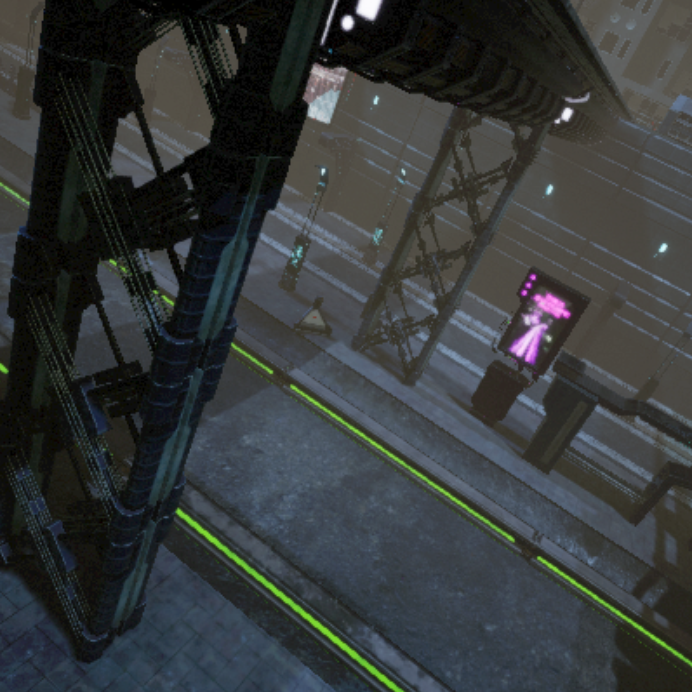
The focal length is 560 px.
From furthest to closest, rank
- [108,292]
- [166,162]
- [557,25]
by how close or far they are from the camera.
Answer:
[166,162] → [108,292] → [557,25]

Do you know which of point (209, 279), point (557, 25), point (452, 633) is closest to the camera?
point (209, 279)

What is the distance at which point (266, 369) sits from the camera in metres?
20.5

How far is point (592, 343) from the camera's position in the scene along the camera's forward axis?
29.8m

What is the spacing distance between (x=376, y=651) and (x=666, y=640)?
969cm

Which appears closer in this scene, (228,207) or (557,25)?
(228,207)

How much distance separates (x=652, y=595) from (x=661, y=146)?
814 inches

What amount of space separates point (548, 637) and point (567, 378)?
7974mm

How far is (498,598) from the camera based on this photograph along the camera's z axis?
15.6 m

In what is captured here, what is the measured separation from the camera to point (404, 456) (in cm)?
1839

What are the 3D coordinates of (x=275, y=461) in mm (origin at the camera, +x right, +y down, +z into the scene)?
(-2015, 3437, 17148)

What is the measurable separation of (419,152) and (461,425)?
18.6 m

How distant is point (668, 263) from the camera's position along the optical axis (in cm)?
2719

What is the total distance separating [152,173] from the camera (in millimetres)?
30165

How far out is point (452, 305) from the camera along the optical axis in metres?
19.6

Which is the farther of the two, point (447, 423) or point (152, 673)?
point (447, 423)

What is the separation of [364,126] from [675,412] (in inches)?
960

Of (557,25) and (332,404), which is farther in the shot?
(332,404)

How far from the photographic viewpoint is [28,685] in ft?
31.5

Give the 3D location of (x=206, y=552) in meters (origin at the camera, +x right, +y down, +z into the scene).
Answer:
(-3.23, 4.85, 13.81)

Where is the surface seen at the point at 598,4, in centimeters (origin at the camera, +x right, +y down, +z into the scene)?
(1798, -2424, 3685)

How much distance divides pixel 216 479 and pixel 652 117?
130 feet

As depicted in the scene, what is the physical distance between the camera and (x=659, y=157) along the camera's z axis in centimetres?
2595
